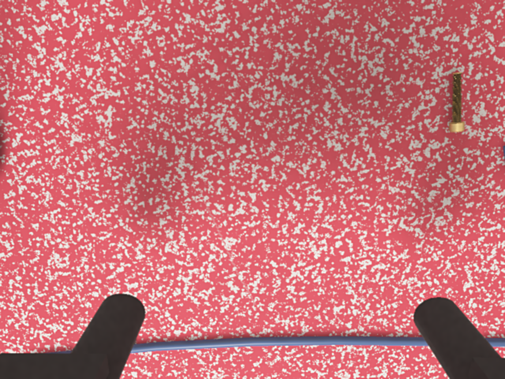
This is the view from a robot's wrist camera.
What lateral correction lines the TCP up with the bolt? 5.9 centimeters to the right
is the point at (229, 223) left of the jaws yep
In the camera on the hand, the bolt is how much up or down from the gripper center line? 5.8 centimeters up
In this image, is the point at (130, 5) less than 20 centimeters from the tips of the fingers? yep
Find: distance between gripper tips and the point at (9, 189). about 10.4 centimeters
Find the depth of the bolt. about 12.5 centimeters
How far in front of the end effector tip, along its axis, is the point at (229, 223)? about 3.1 centimeters
